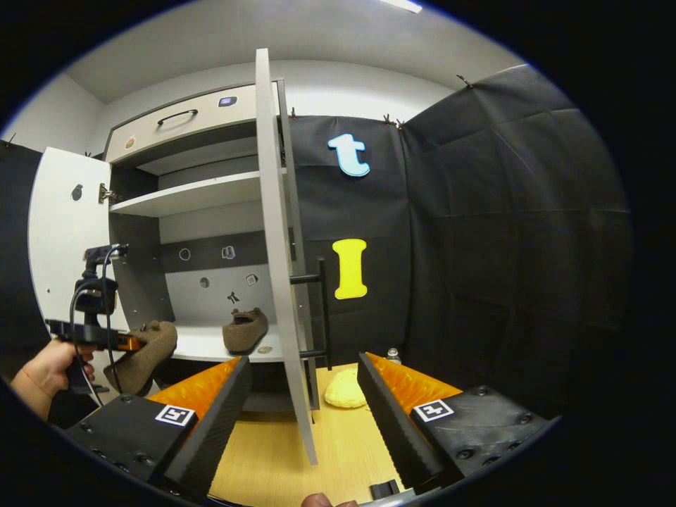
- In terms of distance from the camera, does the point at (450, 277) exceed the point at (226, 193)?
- yes
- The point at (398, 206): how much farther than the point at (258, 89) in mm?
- 1017 mm
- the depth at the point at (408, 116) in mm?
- 1214 mm
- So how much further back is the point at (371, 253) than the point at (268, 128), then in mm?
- 978 mm
